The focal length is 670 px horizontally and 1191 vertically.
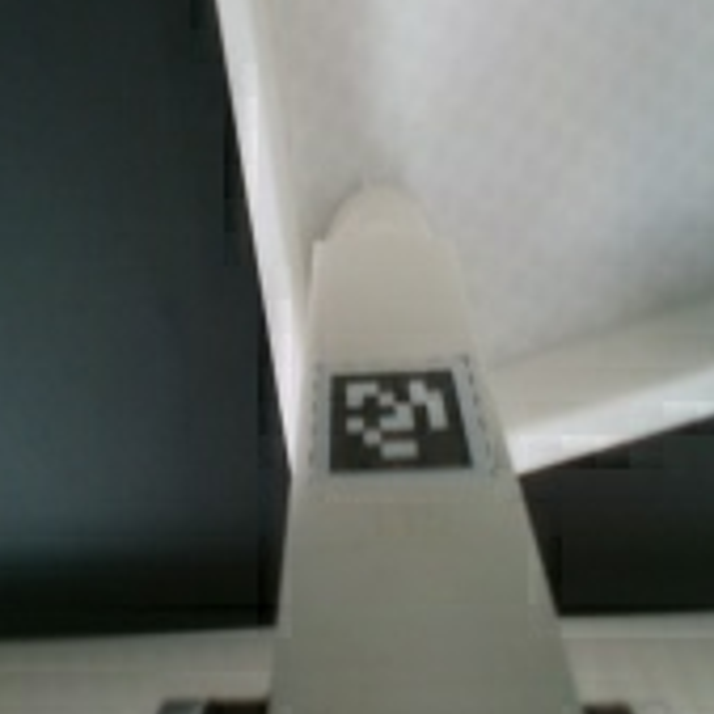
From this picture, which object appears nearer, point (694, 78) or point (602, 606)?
point (694, 78)

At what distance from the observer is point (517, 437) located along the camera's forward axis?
179 millimetres

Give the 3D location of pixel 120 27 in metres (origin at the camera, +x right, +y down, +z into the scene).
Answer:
(-0.061, -0.048, 0.175)

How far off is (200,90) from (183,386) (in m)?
0.048

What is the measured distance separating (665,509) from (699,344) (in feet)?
0.099

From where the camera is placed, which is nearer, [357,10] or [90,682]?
[357,10]

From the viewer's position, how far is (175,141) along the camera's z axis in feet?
0.592

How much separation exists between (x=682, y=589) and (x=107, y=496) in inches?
6.92

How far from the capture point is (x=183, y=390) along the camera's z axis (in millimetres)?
195

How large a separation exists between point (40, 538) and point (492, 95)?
153mm

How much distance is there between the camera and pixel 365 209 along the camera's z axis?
0.575 ft

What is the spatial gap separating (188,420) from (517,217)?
0.100m

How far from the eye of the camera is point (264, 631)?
20.8 cm

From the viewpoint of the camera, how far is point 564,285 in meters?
0.184

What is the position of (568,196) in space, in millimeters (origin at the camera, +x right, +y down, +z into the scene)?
(57, -24, 180)

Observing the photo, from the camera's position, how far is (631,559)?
0.201m

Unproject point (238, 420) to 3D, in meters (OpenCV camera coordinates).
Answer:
(-0.035, 0.011, 0.196)

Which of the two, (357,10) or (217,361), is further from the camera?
(217,361)

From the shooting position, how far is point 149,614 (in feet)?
0.687

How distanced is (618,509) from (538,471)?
0.025 metres

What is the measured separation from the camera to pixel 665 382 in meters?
0.183
